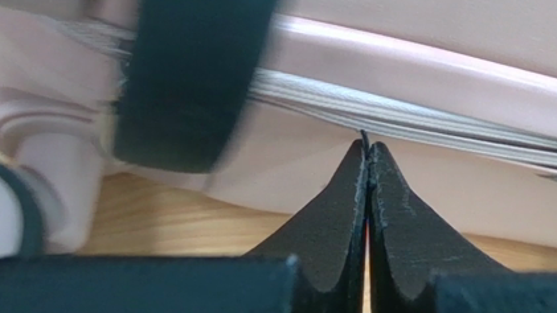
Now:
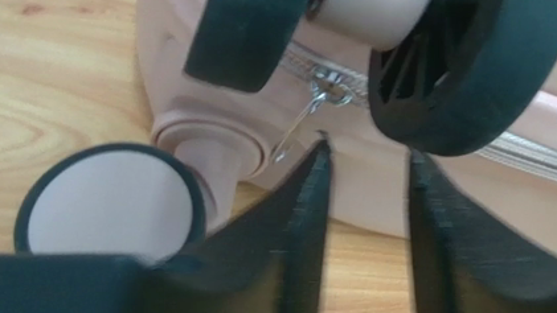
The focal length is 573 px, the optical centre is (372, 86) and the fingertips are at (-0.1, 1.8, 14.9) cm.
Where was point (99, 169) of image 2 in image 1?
out of view
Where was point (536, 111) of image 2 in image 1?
[420, 71]
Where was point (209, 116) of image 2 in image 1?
[45, 107]
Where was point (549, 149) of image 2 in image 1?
[445, 113]
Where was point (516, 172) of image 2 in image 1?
[408, 142]
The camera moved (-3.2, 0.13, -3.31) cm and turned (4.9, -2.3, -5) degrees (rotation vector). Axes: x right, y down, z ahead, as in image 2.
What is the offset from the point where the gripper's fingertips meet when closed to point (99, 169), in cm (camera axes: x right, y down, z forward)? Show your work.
Same point in image 1: out of view, so can't triangulate
Estimated depth ~ 18.2 cm
Right of the camera = (x - centre x) * depth / focal length = (99 - 372) * 18.2 / 573 = -8.7 cm
Down from the camera = (y - centre y) * depth / focal length = (169 - 86) * 18.2 / 573 = 2.6 cm
Offset = (right, down, depth) - fingertips = (-8.7, 2.6, 18.2) - (-0.1, 1.8, 14.9) = (-8.6, 0.8, 3.3) cm
Is that point where the fingertips would close? no
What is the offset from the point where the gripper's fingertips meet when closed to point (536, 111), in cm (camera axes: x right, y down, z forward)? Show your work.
Same point in image 1: (420, 71)
Lens distortion: small
With the camera's turn undone = (420, 71) rotated by (-4.9, 2.3, 5) degrees = (442, 125)
Parallax in x = 442 - 536 = -94 px
Pixels from centre = 442 - 372 = 70 px
Depth = (focal length * move right - pixels from centre * move ahead) / parallax = (573 * (-3.2) - 70 * (-3.31)) / (-94) = (-1833.6 - (-231.7)) / (-94) = -1601.9 / (-94) = 17.0 cm
Right of the camera = (x - centre x) * depth / focal length = (536 - 372) * 17.0 / 573 = 4.9 cm
Down from the camera = (y - centre y) * depth / focal length = (111 - 86) * 17.0 / 573 = 0.7 cm
Offset = (right, down, depth) - fingertips = (4.9, 0.7, 17.0) - (-0.1, 1.8, 14.9) = (5.0, -1.1, 2.1) cm
Is that point where the fingertips would close? no
